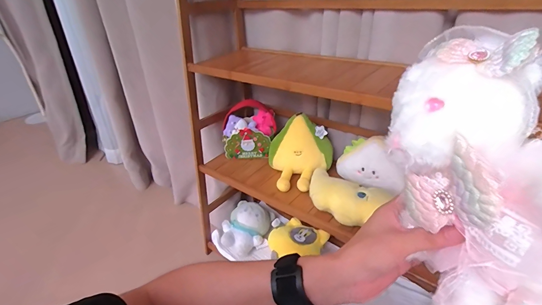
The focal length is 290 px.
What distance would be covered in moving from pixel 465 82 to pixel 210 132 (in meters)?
0.86

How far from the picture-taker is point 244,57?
3.244 ft

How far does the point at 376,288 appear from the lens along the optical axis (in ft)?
0.98

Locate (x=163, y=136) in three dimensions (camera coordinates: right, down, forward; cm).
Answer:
(-51.0, -7.5, 137.1)

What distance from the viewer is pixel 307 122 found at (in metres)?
0.83

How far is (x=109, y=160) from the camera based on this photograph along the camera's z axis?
1.84m

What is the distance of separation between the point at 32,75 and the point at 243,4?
2095 mm

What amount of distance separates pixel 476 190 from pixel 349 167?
2.054 ft

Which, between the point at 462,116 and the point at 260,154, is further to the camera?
the point at 260,154

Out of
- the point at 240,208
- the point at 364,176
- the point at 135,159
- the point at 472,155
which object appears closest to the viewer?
the point at 472,155

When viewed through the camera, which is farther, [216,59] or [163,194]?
[163,194]

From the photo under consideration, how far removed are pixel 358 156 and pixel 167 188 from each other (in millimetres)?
1076

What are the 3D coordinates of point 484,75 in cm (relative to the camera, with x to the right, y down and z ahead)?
(16.4, -5.9, 22.3)

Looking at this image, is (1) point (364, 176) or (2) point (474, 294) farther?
(1) point (364, 176)

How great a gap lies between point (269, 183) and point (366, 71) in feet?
1.37

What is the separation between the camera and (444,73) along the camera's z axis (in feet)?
0.78

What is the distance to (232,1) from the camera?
2.980ft

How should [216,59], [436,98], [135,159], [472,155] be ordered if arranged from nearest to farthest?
[472,155] → [436,98] → [216,59] → [135,159]

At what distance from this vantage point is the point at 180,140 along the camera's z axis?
138.3cm

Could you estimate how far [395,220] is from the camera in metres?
0.30

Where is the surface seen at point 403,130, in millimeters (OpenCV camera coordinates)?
(114, -19, 249)

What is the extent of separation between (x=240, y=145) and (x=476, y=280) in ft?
2.56

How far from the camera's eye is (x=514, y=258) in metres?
0.20
